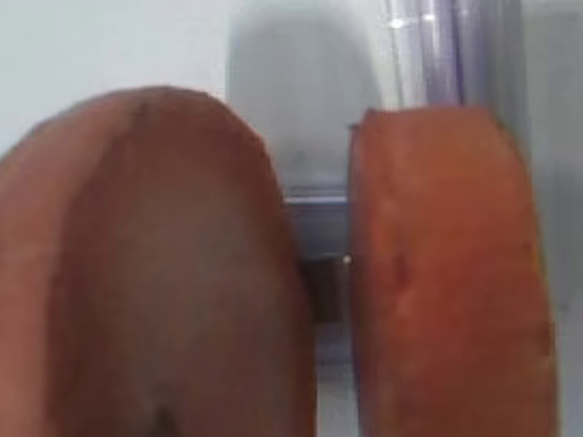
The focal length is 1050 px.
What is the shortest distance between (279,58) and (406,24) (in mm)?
23

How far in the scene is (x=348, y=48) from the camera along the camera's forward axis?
0.179 meters

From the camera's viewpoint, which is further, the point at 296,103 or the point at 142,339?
the point at 296,103

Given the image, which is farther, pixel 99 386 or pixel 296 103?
pixel 296 103

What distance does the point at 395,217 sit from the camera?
0.093 m

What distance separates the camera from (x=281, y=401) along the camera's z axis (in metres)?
0.166

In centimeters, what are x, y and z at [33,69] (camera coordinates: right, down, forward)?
(-4.4, -2.6, 19.5)

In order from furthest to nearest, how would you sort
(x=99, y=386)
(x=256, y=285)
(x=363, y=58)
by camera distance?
1. (x=363, y=58)
2. (x=256, y=285)
3. (x=99, y=386)

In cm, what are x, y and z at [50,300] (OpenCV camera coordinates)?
(-2.4, 0.8, 10.9)

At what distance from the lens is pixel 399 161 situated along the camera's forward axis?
0.099m

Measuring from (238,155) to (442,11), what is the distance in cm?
4.4

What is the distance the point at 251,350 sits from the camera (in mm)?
155

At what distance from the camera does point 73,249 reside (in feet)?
0.370

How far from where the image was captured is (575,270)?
0.182 metres

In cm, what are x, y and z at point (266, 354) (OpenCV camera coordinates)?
(-0.4, 2.1, 16.1)

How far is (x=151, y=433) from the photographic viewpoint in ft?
0.402

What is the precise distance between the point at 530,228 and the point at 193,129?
0.063 m

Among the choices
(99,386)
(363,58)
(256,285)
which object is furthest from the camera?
(363,58)

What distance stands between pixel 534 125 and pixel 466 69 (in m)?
0.015

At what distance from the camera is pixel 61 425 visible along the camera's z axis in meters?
0.107

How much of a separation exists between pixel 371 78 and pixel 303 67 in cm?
1.2

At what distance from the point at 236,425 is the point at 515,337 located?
69mm
